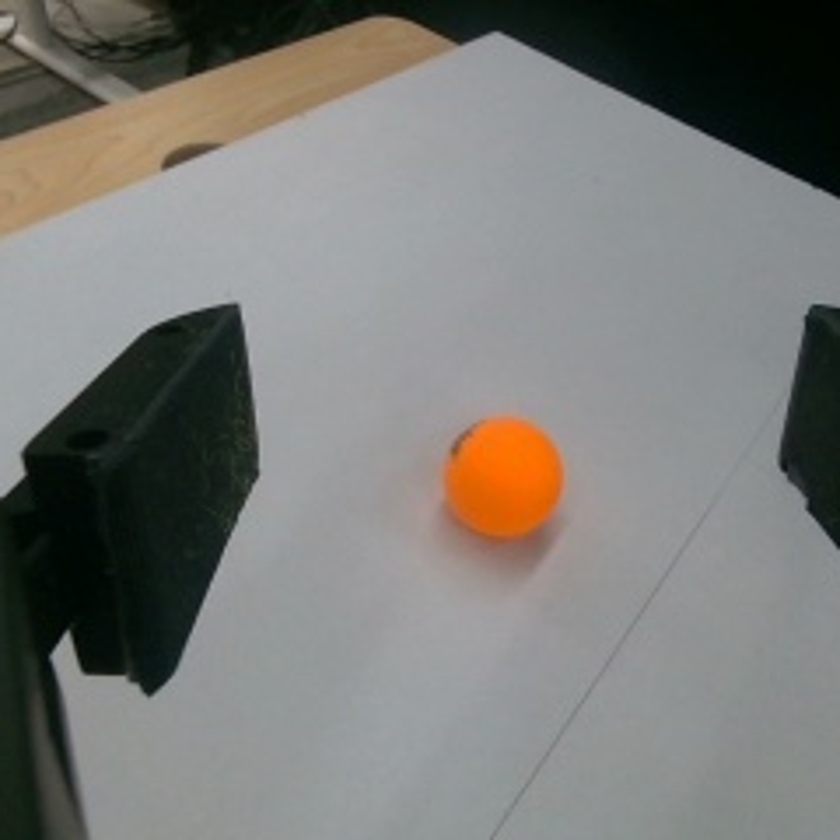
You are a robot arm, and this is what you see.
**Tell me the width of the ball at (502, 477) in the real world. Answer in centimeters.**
About 4.0 cm, judging by the image.

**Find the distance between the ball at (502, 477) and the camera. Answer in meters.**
About 0.240 m.

